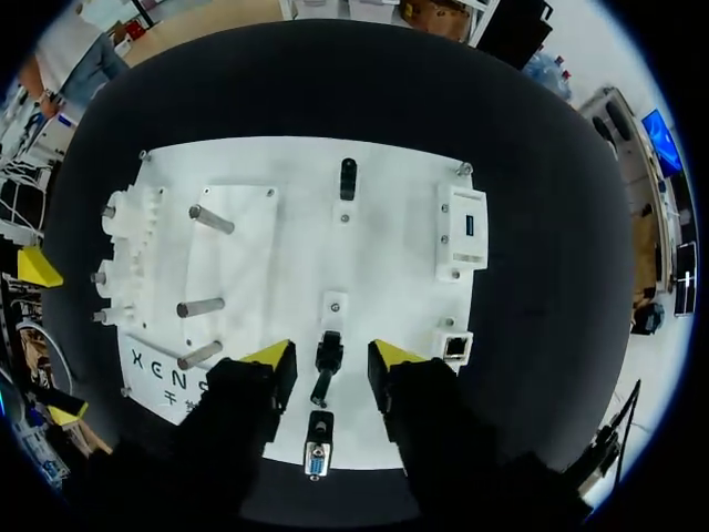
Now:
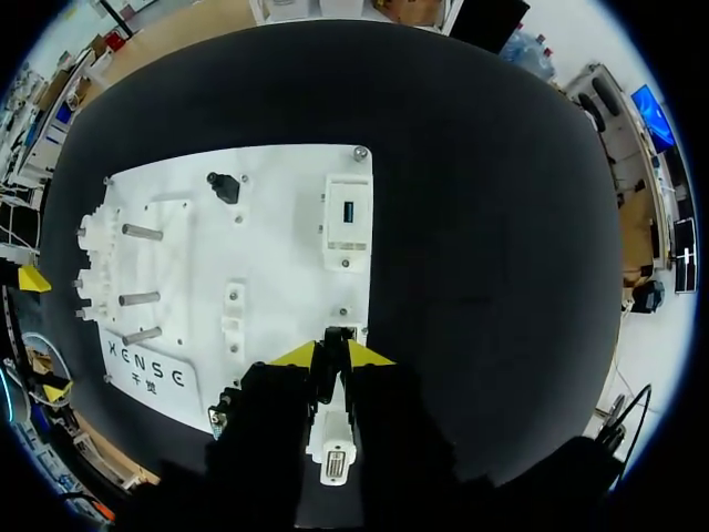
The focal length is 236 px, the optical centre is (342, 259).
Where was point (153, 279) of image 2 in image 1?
[215, 280]
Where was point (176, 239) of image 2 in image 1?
[255, 234]
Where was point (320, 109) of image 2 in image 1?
[417, 116]
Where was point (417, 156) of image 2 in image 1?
[502, 178]
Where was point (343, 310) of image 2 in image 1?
[451, 321]
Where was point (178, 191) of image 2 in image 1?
[255, 176]
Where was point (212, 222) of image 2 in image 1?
[305, 217]
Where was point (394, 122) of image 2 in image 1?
[482, 142]
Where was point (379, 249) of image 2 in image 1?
hidden
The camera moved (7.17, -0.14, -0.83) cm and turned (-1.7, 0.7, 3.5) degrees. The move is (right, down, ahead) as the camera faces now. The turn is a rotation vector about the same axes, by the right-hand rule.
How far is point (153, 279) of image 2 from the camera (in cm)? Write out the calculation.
In image 1: (215, 280)
Lens distortion: too large to triangulate
Estimated depth ≈ 15.1 cm
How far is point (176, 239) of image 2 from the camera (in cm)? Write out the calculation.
In image 1: (255, 234)
Lens distortion: too large to triangulate
Estimated depth ≈ 15.3 cm
